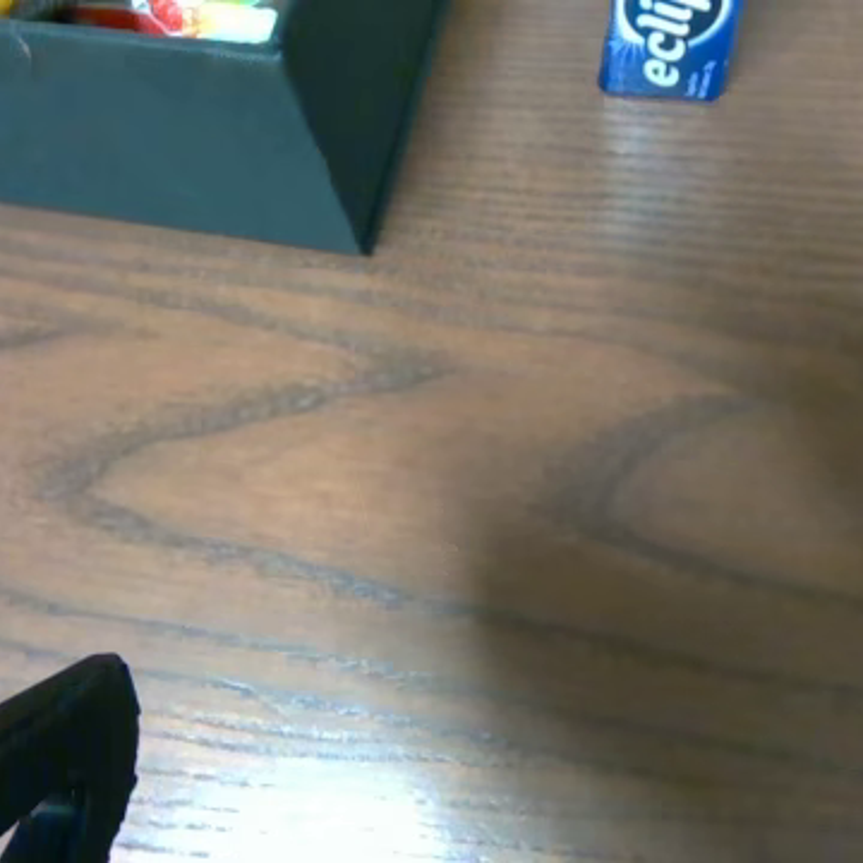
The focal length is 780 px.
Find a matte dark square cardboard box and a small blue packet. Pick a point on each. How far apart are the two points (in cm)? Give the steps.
Matte dark square cardboard box: at (180, 133), depth ≈ 19.0 cm
Small blue packet: at (648, 68), depth ≈ 23.3 cm
Gap across the image ≈ 12.8 cm
Depth gap = 23.3 - 19.0 = 4.3 cm
Straight-line distance = √(gap across the image² + depth gap²) = √(12.8² + 4.3²) = 13.5 cm
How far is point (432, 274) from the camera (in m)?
0.226
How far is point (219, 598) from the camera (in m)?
0.198
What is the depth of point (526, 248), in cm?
22.7
